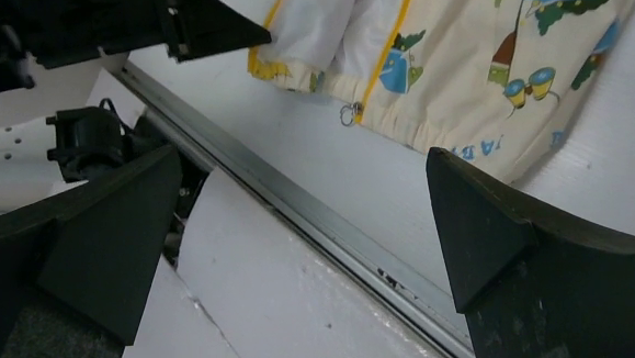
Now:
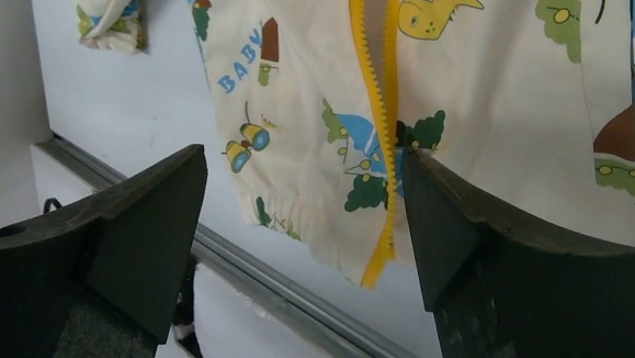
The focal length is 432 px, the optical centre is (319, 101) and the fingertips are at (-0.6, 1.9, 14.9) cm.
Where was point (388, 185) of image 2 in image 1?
[377, 69]
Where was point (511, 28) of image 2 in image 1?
out of view
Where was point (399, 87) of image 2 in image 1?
[407, 14]
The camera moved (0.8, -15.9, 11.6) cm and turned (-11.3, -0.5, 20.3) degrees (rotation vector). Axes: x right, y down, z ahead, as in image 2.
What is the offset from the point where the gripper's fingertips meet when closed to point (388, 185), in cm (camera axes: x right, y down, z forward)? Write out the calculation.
Match in image 1: (377, 69)
Lens distortion: small
Corrected for the turn = (377, 69) rotated by (11.3, 0.5, -20.3) degrees = (352, -37)
Parallax in y = -37 - 185 = -222 px
Pixels from centre = -37 - 101 = -138 px
Depth = (focal length × move down - pixels from centre × move ahead) / parallax = (432 × (-15.9) - (-138) × 11.6) / (-222) = (-6868.8 - (-1600.8)) / (-222) = -5268 / (-222) = 23.7 cm
Right of the camera = (x - centre x) × depth / focal length = (388 - 319) × 23.7 / 432 = 3.8 cm
Down from the camera = (y - centre y) × depth / focal length = (185 - 101) × 23.7 / 432 = 4.6 cm
Offset = (right, down, depth) - fingertips = (3.8, 4.6, 23.7) - (-0.6, 1.9, 14.9) = (4.4, 2.7, 8.8) cm
Between the fingers? no
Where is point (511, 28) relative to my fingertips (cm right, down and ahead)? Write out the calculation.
Match in image 1: out of view, so can't triangulate
Depth by eye ≈ 18.8 cm
Right of the camera = (x - centre x) × depth / focal length = (511 - 319) × 18.8 / 432 = 8.4 cm
Down from the camera = (y - centre y) × depth / focal length = (28 - 101) × 18.8 / 432 = -3.2 cm
Offset = (right, down, depth) - fingertips = (8.4, -3.2, 18.8) - (-0.6, 1.9, 14.9) = (9.0, -5.1, 3.9) cm
Between the fingers? no
